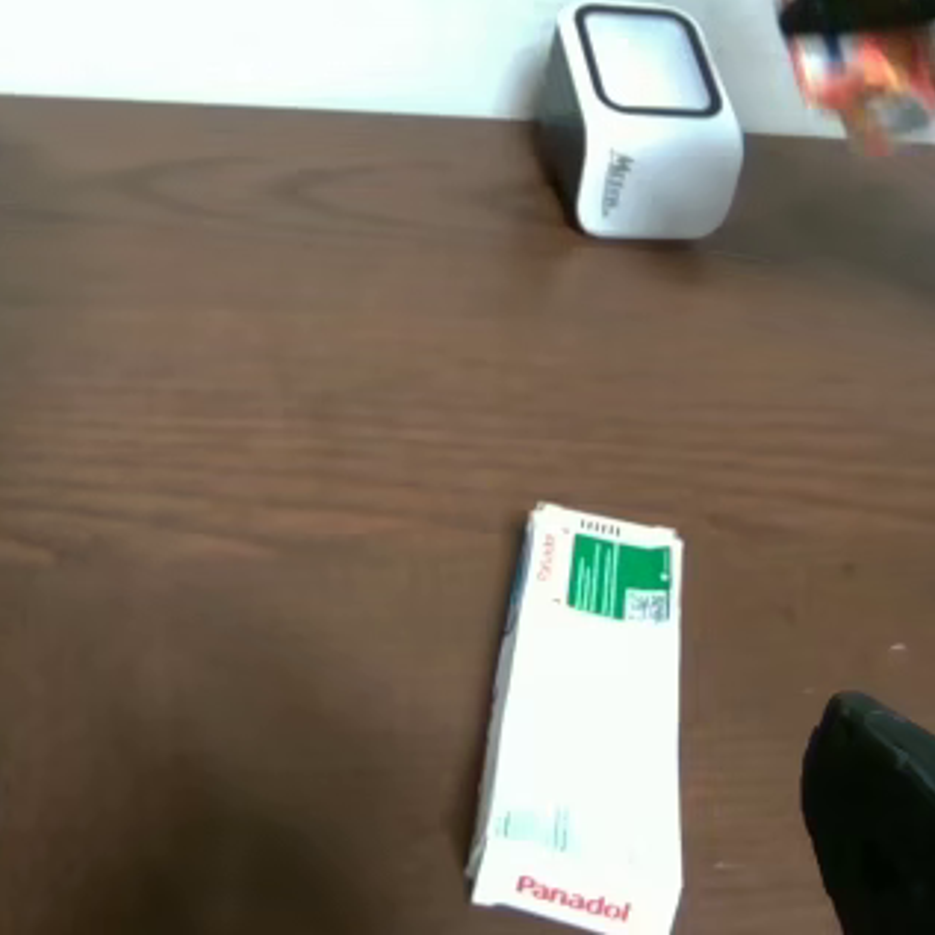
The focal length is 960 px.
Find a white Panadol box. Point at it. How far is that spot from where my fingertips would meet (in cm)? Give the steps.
Where the fingertips would meet: at (389, 746), depth ≈ 9.5 cm
White Panadol box: at (579, 815), depth ≈ 25.5 cm
Forward = object depth − fingertip depth = 25.5 − 9.5 = 16.0 cm
Right of the fingertips ≈ 4.9 cm
Down from the fingertips ≈ 7.5 cm
Straight-line distance = √(forward² + right² + down²) = √(16.0² + 4.9² + 7.5²) = 18.3 cm
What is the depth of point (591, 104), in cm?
48.8
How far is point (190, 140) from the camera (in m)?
0.546
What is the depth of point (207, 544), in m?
0.333
